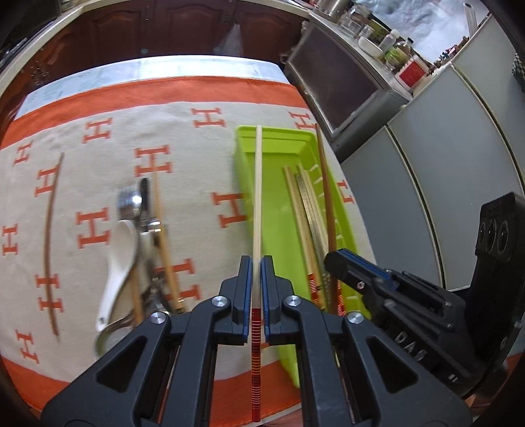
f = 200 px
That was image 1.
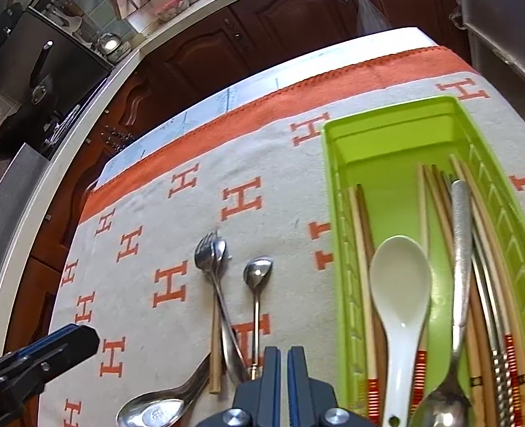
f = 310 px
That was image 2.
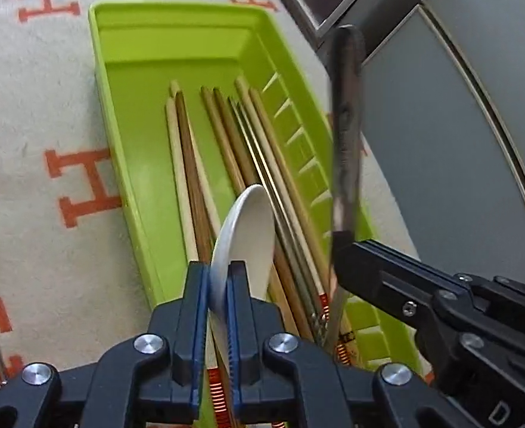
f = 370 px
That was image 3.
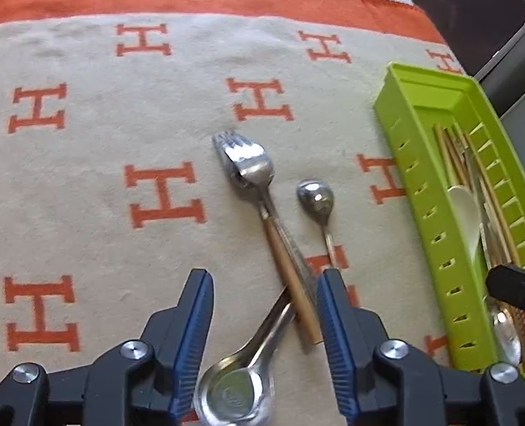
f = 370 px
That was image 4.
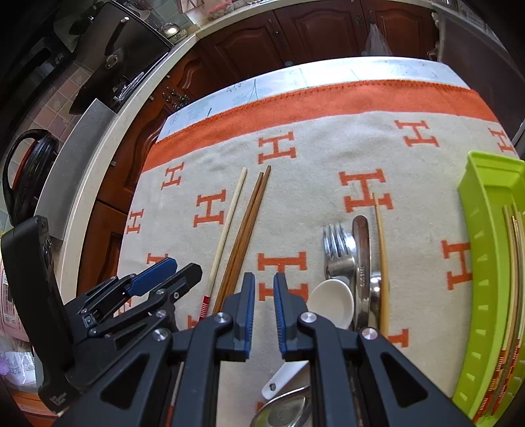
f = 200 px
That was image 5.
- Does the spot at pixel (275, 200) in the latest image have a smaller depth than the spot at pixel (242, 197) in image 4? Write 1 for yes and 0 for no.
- 1
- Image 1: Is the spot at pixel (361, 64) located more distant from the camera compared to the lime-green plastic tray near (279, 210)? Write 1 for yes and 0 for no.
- 1
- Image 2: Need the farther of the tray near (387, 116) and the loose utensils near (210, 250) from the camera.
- the loose utensils
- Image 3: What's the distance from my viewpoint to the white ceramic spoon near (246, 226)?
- around 13.6 cm
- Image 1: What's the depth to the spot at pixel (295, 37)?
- around 77.7 cm
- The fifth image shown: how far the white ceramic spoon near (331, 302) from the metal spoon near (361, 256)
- around 4.3 cm
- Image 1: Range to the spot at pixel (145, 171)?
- around 21.8 cm
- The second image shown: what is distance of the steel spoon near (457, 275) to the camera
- around 16.4 cm
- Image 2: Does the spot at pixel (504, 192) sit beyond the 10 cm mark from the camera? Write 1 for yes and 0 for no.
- 1
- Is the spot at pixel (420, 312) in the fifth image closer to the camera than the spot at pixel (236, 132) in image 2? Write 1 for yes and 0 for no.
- 1
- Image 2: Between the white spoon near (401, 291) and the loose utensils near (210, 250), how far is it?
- around 16.8 cm
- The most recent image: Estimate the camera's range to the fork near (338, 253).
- around 15.0 cm
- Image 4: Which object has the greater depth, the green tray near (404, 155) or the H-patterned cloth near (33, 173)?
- the green tray
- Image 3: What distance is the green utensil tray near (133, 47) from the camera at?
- around 19.7 cm
